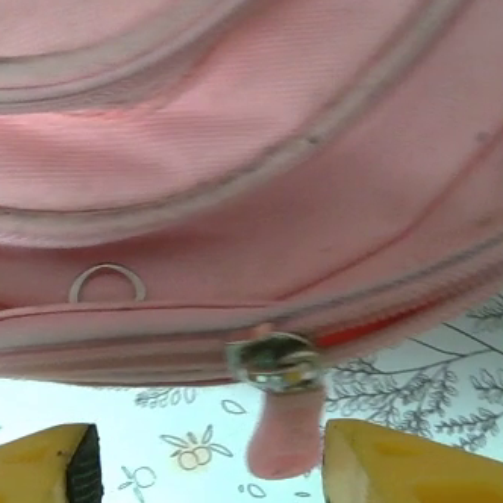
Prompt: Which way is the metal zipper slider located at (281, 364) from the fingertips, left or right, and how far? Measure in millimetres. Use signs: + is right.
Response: 13

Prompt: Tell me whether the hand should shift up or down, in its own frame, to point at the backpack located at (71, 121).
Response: up

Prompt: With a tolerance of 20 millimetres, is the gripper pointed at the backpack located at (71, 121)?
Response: No

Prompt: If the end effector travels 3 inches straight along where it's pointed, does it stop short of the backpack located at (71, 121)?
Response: No

